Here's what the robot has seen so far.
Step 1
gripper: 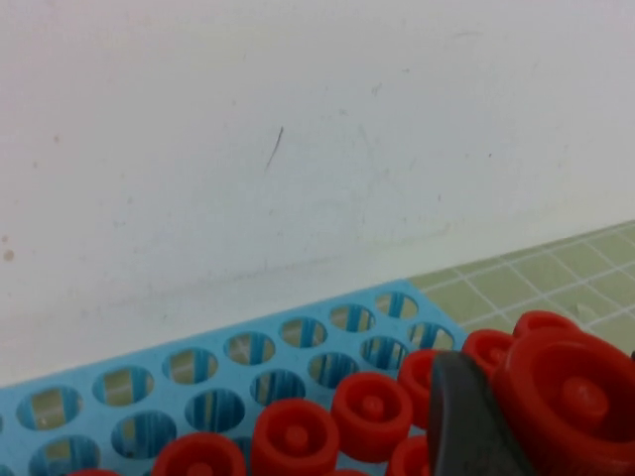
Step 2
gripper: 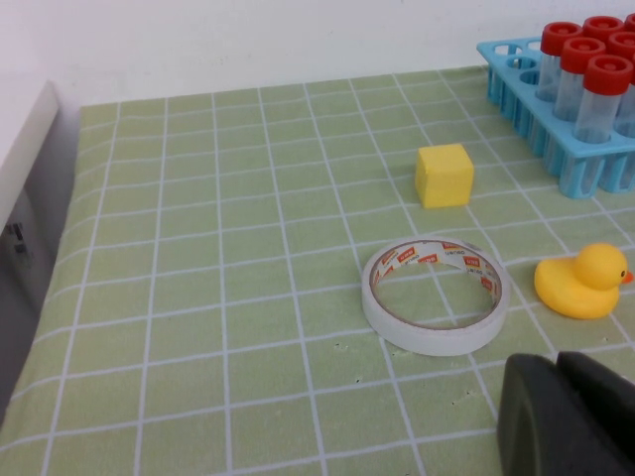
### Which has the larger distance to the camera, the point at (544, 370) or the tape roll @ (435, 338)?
the tape roll @ (435, 338)

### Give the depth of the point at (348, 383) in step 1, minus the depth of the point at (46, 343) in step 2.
-19.1cm

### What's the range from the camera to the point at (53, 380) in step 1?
27.6cm

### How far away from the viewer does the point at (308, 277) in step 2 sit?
44.5cm

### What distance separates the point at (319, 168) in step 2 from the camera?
56.1cm

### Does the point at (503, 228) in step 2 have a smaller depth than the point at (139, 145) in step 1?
no

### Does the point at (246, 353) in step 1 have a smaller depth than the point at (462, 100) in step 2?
yes

